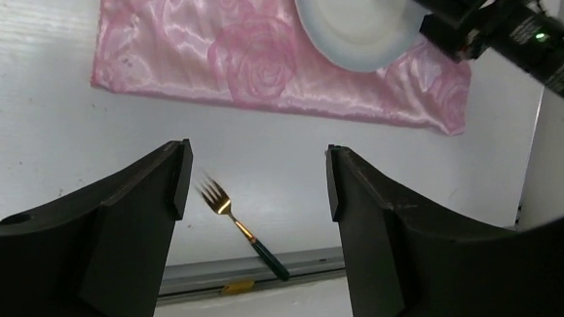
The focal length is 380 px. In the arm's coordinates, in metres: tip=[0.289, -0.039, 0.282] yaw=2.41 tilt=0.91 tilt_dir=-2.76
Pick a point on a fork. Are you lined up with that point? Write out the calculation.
Fork: pixel (209, 190)
Spot straight below the gripper: (133, 101)
Gap right in the picture ≈ 0.081 m
Gap up in the picture ≈ -0.103 m
Picture right, in the arm's axes = (cos(yaw), sin(yaw)) = (cos(2.41), sin(2.41)) = (-0.744, 0.668)
Picture up, in the arm's axes = (-sin(yaw), cos(yaw)) = (-0.668, -0.744)
Move = gap right * picture right + gap up * picture up = 0.081 * (-0.744, 0.668) + (-0.103) * (-0.668, -0.744) = (0.009, 0.131) m
Target = tip + move = (0.289, -0.039) + (0.009, 0.131) = (0.298, 0.092) m
Distance to move = sqrt(0.009^2 + 0.131^2) = 0.131 m
Lined up (within 0.02 m)? 0.131 >= 0.02, so no
